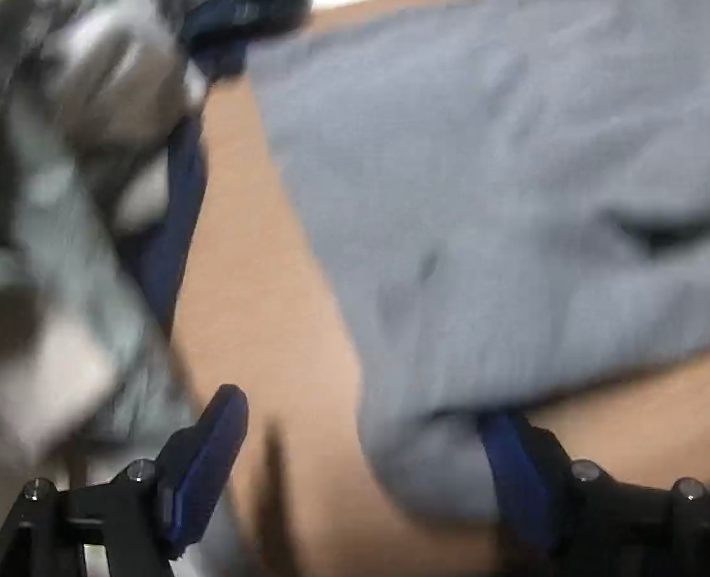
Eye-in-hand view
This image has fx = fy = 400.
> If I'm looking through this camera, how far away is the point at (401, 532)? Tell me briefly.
About 12.3 centimetres from the camera.
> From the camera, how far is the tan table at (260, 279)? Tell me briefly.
Approximately 16.6 centimetres.
